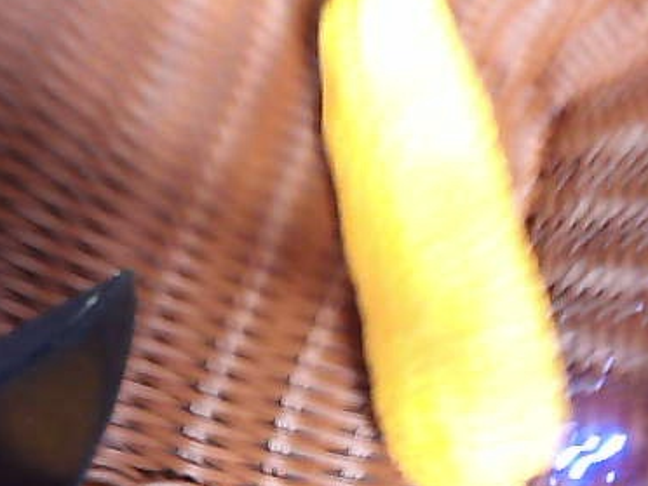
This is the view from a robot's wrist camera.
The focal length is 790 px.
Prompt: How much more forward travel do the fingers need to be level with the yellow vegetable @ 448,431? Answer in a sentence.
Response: The fingertips would draw even with the yellow vegetable @ 448,431 after a forward move of 2.1 inches.

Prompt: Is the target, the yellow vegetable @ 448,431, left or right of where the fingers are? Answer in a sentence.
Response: The lateral correction needed for the yellow vegetable @ 448,431 is to the right.

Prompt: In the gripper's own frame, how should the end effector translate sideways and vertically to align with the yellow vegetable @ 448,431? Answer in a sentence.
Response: The in-plane displacement from the gripper axis to the yellow vegetable @ 448,431 amounts to 0.5 inches to the right and 3.0 inches down.

